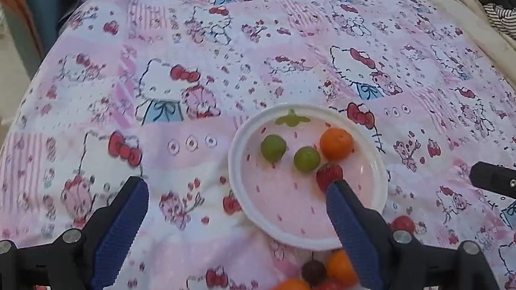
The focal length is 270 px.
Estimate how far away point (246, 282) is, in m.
0.21
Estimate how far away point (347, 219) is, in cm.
8.8
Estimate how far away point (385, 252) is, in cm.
6.3
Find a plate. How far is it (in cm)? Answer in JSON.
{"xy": [283, 199], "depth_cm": 28.9}
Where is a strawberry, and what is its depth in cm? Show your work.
Location: (327, 173)
Endpoints: (317, 184), (340, 166)
Apparent span = sqrt((340 - 317)**2 + (184 - 166)**2) = 29 px
Real span ~ 3.3 cm
Depth = focal length * real span / apparent span = 270 * 3.3 / 29 = 30.7 cm
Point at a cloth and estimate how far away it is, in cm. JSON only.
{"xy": [151, 77], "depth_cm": 37.5}
